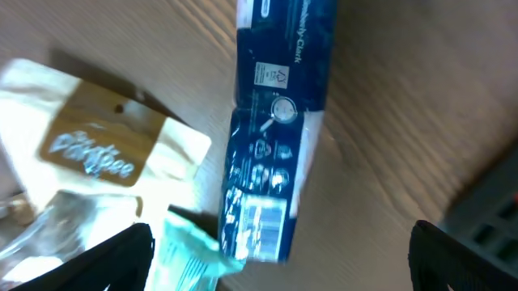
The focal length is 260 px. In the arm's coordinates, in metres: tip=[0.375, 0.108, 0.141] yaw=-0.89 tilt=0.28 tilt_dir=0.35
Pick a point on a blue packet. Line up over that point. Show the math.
Blue packet: at (275, 145)
Spot straight below the gripper: (247, 172)
Gap right in the image ~ 0.019 m
Gap up in the image ~ 0.018 m
Image right, in the arm's axes = (cos(yaw), sin(yaw)) = (cos(-0.89), sin(-0.89)) = (0.629, -0.777)
Image up, in the arm's axes = (-sin(yaw), cos(yaw)) = (0.777, 0.629)
Move = gap right * image right + gap up * image up = 0.019 * (0.629, -0.777) + 0.018 * (0.777, 0.629) = (0.026, -0.003) m
Goal = tip + move = (0.375, 0.108) + (0.026, -0.003) = (0.401, 0.105) m
Length of the move = sqrt(0.026**2 + (-0.003)**2) = 0.026 m
Lined up before moving (within 0.02 m)? 0.026 >= 0.02, so no
